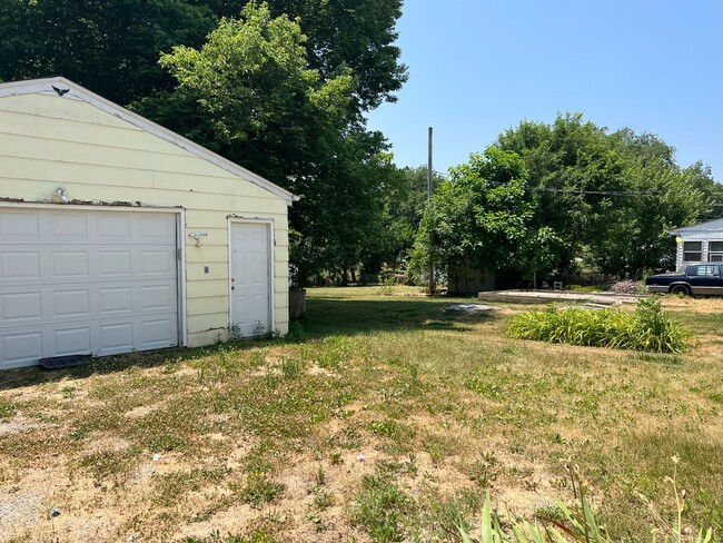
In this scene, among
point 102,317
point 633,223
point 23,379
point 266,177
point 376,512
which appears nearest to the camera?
point 376,512

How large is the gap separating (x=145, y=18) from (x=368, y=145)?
20.6 feet

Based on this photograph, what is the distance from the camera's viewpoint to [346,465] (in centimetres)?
356

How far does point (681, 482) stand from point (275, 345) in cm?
598

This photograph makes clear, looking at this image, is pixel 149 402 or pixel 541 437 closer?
pixel 541 437

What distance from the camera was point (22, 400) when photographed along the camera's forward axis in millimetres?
5035

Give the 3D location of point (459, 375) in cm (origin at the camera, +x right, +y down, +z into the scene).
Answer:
(124, 131, 604)

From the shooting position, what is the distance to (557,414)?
462cm

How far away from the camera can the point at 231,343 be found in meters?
8.08

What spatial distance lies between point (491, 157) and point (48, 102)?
1773 cm

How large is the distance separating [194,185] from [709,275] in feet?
55.5

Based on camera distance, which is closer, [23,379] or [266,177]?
[23,379]

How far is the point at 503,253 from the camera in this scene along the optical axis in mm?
19266

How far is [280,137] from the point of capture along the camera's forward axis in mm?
10594

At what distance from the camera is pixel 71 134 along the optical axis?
257 inches

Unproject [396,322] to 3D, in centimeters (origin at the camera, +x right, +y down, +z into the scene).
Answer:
(84, 121, 1154)

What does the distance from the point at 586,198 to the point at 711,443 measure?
788 inches

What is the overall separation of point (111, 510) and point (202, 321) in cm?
518

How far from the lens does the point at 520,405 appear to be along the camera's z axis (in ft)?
16.0

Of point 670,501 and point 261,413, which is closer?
point 670,501

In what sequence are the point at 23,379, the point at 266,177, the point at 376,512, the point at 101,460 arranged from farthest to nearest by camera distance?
the point at 266,177 → the point at 23,379 → the point at 101,460 → the point at 376,512

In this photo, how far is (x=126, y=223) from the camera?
720 centimetres

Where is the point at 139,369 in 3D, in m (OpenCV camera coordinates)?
(-2.90, 1.29, 6.28)
